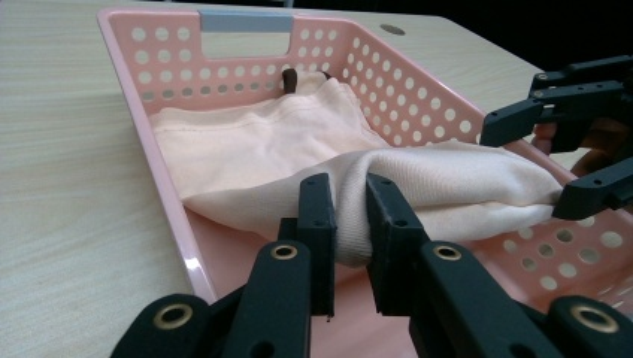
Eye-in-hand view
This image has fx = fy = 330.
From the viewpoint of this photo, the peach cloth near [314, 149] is 25.7cm away.
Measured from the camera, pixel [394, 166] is 11.1cm away.
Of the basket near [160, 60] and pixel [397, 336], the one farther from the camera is the basket near [160, 60].
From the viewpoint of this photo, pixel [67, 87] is 27.5cm away.
